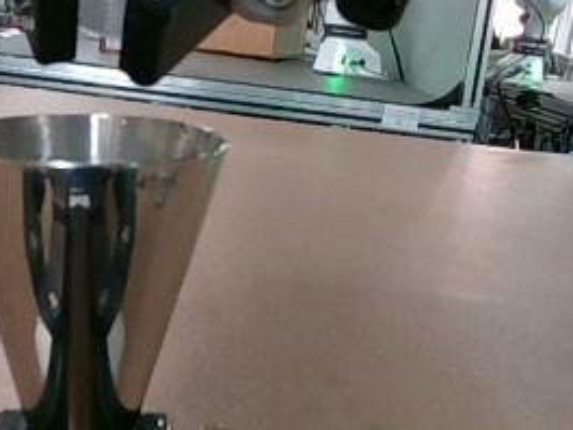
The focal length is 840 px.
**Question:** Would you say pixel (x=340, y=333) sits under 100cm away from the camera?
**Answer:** yes

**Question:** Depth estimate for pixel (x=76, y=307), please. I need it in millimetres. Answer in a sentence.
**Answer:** Relative to the camera, pixel (x=76, y=307) sits at a depth of 120mm.

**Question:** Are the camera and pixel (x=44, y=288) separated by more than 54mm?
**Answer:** yes

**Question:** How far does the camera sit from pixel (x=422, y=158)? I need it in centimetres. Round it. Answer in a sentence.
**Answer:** The distance from the camera to pixel (x=422, y=158) is 113cm.

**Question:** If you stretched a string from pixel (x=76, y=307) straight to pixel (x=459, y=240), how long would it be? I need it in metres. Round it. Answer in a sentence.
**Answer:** Measured point to point, pixel (x=76, y=307) and pixel (x=459, y=240) are 0.60m apart.

